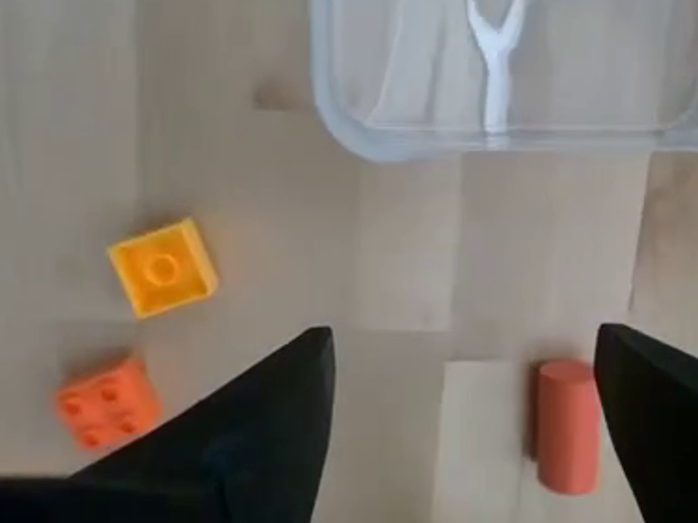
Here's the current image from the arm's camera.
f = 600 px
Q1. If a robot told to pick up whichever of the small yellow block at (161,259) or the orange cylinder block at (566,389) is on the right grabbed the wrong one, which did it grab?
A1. The small yellow block.

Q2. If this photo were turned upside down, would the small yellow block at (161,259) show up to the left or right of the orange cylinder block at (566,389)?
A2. Right.

